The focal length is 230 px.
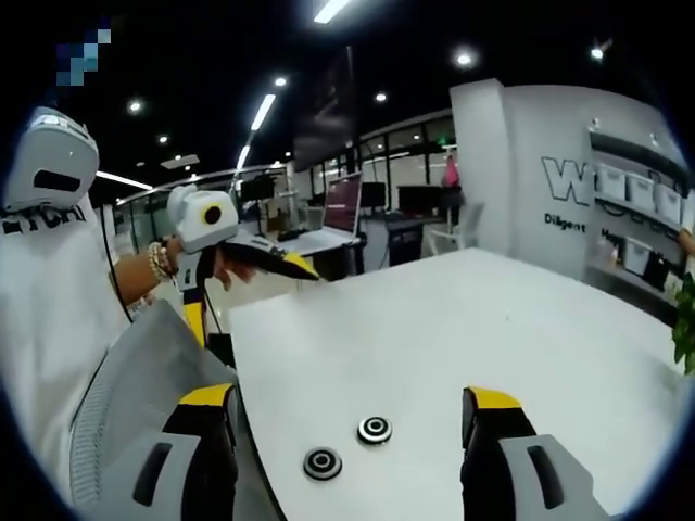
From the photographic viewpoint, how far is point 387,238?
2.264 metres

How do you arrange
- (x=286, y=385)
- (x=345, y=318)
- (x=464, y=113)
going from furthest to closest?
(x=464, y=113) → (x=345, y=318) → (x=286, y=385)

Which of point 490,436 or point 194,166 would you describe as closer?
point 490,436

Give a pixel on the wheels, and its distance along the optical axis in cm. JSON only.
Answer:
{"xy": [324, 464], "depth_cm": 19.0}

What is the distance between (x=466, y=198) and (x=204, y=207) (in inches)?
103.76

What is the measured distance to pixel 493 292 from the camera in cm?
60.9

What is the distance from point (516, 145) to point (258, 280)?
338.8 cm

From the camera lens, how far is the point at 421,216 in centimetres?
240.1

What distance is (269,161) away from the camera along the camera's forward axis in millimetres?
4966

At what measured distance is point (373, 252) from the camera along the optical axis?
230.3cm

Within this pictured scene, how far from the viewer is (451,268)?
0.822 meters

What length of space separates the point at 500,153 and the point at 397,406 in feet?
8.297

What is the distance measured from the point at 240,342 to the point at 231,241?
0.275 m

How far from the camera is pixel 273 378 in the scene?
0.348 meters

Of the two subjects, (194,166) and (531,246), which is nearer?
(531,246)

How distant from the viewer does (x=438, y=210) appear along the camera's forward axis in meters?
2.658

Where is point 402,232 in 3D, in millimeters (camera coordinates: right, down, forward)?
(537, -453, 2301)

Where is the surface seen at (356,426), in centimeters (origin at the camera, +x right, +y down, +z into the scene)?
(0.9, 19.9, 26.0)
